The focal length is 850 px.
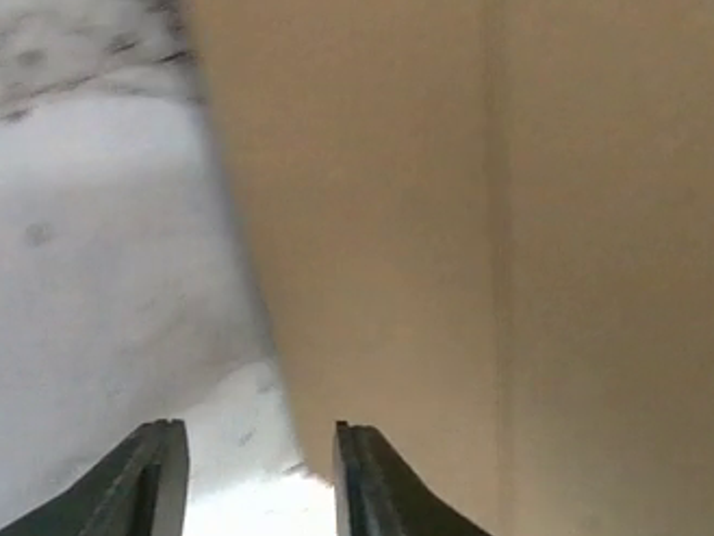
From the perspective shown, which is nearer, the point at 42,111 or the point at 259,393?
the point at 42,111

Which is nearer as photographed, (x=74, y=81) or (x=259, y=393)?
(x=74, y=81)

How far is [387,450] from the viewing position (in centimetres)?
12.6

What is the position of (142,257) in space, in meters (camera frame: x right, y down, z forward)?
(-0.042, -0.002, 0.163)

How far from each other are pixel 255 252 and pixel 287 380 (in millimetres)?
35

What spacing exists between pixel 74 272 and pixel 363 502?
71 mm

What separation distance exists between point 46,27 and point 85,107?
1.5 cm

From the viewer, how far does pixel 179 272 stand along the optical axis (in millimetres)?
171

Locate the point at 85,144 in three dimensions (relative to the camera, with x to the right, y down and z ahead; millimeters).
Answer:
(-48, -22, 151)

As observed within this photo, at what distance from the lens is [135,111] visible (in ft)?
0.518

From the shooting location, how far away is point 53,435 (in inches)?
6.02

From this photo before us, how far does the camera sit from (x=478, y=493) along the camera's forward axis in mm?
157

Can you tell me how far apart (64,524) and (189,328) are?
85mm

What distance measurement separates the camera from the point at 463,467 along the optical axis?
0.512ft

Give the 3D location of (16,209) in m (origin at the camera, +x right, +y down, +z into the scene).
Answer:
(-0.058, -0.010, 0.142)

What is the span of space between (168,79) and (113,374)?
5.8 centimetres

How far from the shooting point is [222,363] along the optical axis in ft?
0.603

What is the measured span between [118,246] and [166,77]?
1.31 inches

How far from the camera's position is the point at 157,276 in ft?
0.547

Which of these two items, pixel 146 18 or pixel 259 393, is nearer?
pixel 146 18

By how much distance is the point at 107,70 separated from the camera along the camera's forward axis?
15.2 centimetres
